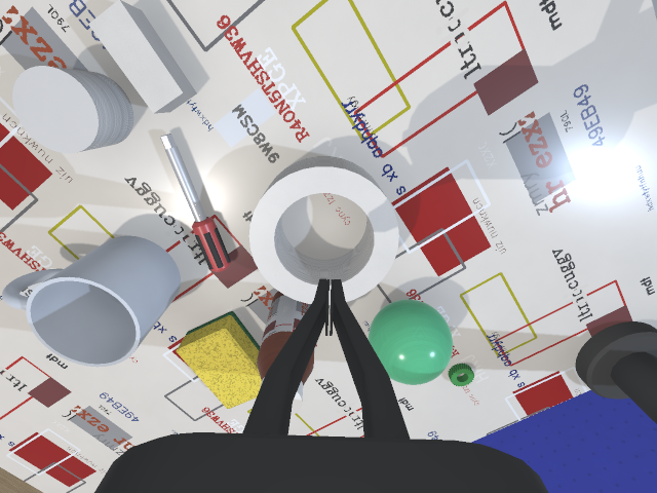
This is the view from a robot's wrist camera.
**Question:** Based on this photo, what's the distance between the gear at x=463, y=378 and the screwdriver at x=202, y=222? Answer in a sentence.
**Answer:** The gear at x=463, y=378 and the screwdriver at x=202, y=222 sit about 12.4 inches from each other.

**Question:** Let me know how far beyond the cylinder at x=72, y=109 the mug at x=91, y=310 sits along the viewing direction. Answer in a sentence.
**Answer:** Relative to the cylinder at x=72, y=109, the mug at x=91, y=310 is further back by 3.2 inches.

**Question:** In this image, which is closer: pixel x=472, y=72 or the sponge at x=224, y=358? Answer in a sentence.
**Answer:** Weighing pixel x=472, y=72 against the sponge at x=224, y=358 for camera distance, the nearer is pixel x=472, y=72.

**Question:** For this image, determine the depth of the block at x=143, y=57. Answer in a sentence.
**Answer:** The estimated depth of the block at x=143, y=57 from the camera is 8.7 inches.

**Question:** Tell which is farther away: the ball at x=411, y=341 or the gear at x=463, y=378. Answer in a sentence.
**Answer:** In terms of distance to the camera, between the ball at x=411, y=341 and the gear at x=463, y=378 the larger belongs to the gear.

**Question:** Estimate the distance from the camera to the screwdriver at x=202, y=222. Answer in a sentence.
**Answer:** The screwdriver at x=202, y=222 is at a depth of 11.0 inches.

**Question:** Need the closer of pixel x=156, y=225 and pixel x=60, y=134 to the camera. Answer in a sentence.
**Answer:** From the camera's viewpoint, the closer of pixel x=156, y=225 and pixel x=60, y=134 is pixel x=60, y=134.

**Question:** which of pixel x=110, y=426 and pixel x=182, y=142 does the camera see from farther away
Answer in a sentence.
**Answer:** Out of pixel x=110, y=426 and pixel x=182, y=142, the one further from the camera is pixel x=110, y=426.

